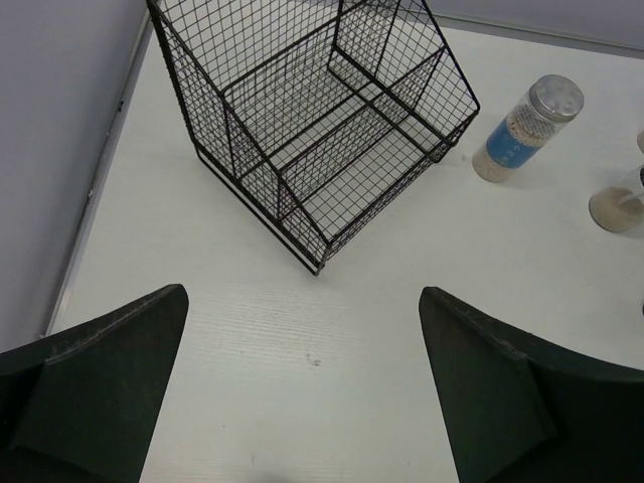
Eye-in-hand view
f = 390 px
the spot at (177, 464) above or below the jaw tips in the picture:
below
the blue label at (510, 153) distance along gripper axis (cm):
32
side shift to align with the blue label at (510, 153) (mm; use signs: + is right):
246
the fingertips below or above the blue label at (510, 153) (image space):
below
